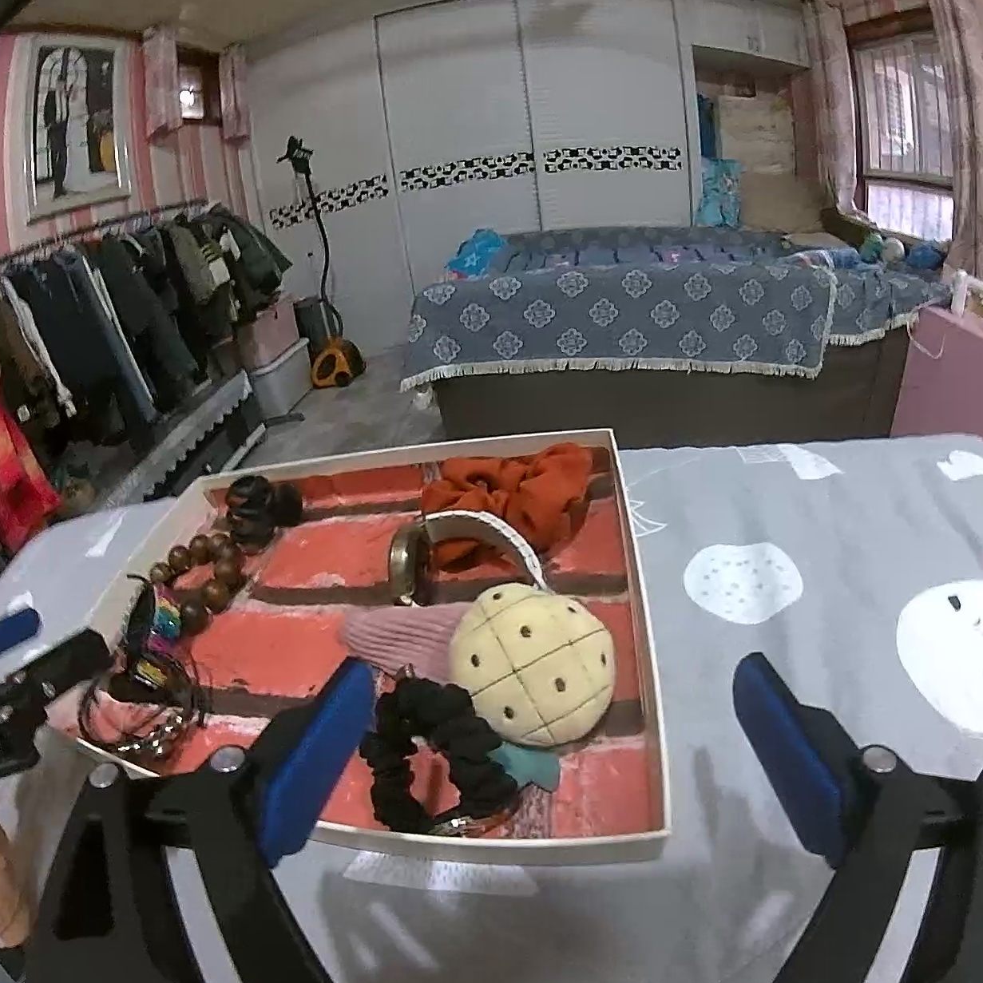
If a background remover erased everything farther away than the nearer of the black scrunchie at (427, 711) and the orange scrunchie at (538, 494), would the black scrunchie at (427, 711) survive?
yes
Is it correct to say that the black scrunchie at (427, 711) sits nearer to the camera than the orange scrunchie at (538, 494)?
yes
